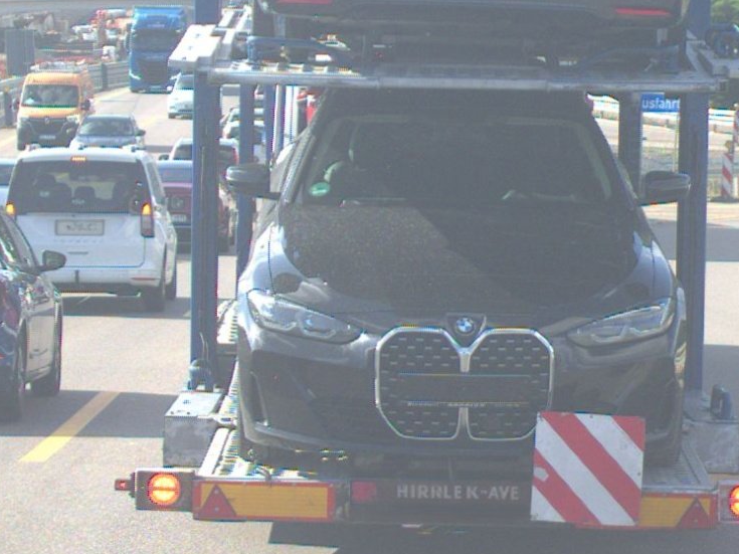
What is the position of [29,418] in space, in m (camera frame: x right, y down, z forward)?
(-2.16, 0.89, 21.95)

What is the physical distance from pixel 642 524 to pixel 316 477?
140 cm

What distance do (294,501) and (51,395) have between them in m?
8.90

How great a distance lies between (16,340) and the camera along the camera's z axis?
21.6m

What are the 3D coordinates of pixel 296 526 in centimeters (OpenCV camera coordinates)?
(-29, 98, 1356)

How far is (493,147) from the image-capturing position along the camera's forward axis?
1521 centimetres

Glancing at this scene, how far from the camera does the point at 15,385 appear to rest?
2158 cm

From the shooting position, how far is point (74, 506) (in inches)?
666

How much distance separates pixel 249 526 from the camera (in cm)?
1353

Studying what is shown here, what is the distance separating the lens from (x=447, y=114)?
50.0 ft

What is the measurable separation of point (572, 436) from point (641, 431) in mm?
272

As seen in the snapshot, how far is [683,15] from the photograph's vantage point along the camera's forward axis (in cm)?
1386

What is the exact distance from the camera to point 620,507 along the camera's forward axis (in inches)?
523

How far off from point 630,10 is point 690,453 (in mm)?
1860

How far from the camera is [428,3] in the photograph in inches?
546

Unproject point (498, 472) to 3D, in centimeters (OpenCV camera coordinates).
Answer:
(56, 84, 1491)
